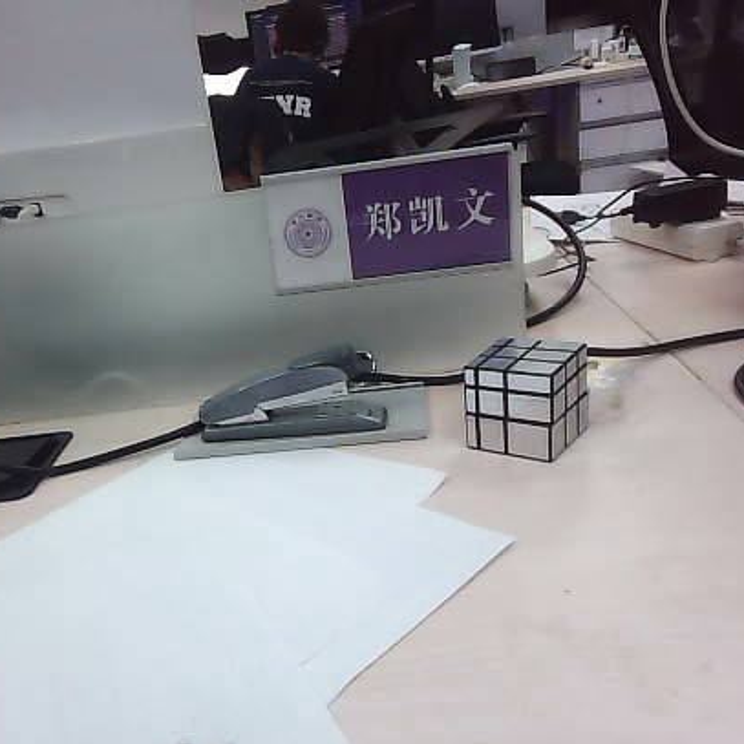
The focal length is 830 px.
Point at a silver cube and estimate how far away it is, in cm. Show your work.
Location: (527, 395)
Edges: (465, 397), (589, 403)
Size in pixels = √((589 - 465)² + (403 - 397)²) = 124 px
Real size ≈ 7.7 cm
Depth = focal length · real size / size in pixels = 830 · 7.7 / 124 = 51.5 cm
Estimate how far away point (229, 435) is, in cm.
60.9
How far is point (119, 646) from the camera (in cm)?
40.7
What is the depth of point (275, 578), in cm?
44.0
